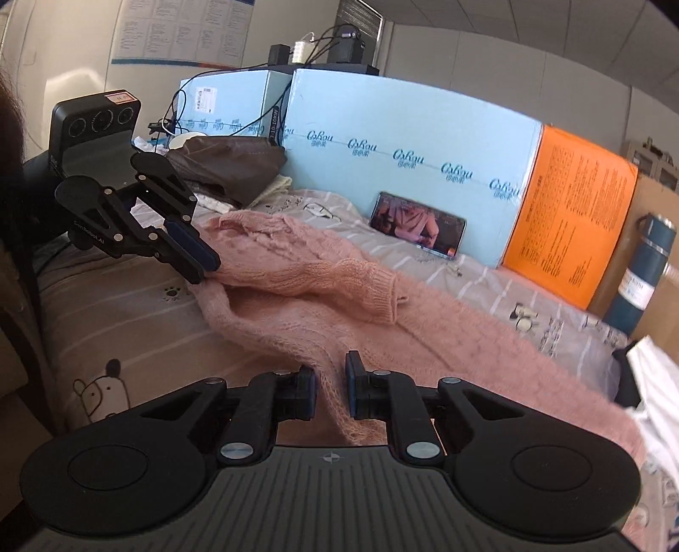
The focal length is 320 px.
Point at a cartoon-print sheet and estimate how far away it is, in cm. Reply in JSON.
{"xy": [194, 31], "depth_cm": 170.9}
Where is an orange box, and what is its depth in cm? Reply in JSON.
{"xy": [581, 187], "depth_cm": 39.9}
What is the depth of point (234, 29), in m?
1.947
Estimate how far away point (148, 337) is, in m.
0.216
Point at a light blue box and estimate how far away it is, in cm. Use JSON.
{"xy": [361, 136], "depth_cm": 52.6}
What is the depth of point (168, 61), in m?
1.710
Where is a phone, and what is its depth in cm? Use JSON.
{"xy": [435, 230], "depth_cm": 51.1}
